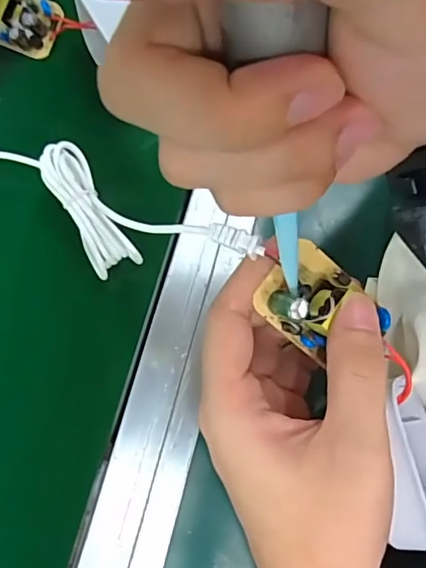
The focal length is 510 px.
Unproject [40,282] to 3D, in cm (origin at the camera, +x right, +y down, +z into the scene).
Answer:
(-14.9, 0.0, 42.8)

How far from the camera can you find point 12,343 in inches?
16.24

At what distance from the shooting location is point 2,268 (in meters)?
0.423

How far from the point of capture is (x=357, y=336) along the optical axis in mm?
194

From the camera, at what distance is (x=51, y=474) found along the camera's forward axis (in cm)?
37.2

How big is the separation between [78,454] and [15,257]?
17.1cm

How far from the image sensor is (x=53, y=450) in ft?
1.255

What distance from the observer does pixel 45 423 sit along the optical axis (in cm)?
39.3

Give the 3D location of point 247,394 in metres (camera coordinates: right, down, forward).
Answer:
(0.012, 0.043, 0.195)

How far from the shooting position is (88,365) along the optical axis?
420 millimetres

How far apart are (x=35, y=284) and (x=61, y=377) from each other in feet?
0.271

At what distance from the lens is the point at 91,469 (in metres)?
0.380

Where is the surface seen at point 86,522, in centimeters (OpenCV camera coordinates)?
(-6.5, 12.1, 25.4)

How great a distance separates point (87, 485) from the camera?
372 millimetres
